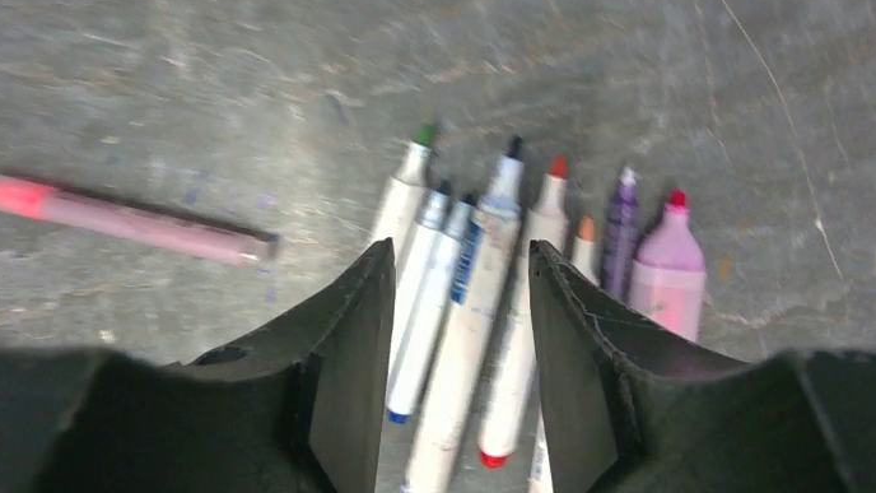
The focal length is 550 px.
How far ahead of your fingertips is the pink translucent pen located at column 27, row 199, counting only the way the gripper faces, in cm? Around 3.7 cm.
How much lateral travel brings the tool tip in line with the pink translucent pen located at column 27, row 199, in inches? 6.1 in left.
